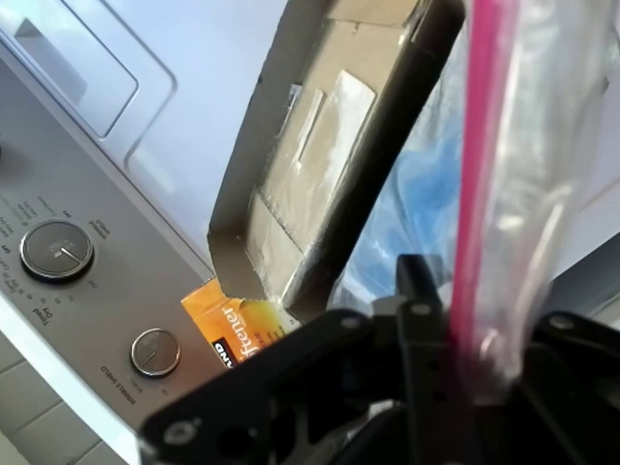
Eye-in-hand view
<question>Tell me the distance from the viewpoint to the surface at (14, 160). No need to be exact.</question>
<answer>Approximately 23 in.</answer>
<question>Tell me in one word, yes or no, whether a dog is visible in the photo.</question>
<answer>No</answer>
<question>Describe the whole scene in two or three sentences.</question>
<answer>A black gripper holds a clear plastic item with a pink strip in front of a white appliance with a grey control panel and round silver knobs. An open cardboard box and an orange package sit on the appliance, with something blue seen through clear plastic nearby. White tiles show in the lower left corner.</answer>
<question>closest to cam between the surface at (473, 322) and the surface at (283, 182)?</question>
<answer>The surface at (473, 322) is nearer.</answer>
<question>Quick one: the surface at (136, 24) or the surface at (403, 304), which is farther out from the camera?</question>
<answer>Probably the surface at (136, 24).</answer>
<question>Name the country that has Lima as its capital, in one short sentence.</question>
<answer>Lima is the capital of Peru.</answer>
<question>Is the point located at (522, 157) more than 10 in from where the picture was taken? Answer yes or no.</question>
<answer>No.</answer>
